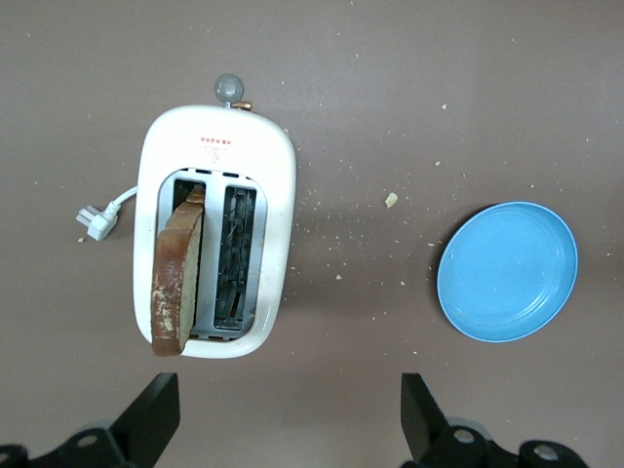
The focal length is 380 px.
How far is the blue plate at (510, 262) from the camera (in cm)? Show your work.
Actual size ≈ 20.0 cm
Edges: (454, 325), (561, 218)
Size in pixels = √((561 - 454)² + (325 - 218)²) = 151 px
Distance from the camera = focal length · actual size / size in pixels = 380 · 20.0 / 151 = 50.3 cm
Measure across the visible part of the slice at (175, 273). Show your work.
Actual size ≈ 11.7 cm
Edges: (168, 355), (181, 203)
Size in pixels = √((181 - 168)² + (355 - 203)²) = 153 px
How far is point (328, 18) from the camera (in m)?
0.436
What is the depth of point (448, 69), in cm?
46.1
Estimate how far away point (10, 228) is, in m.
0.455
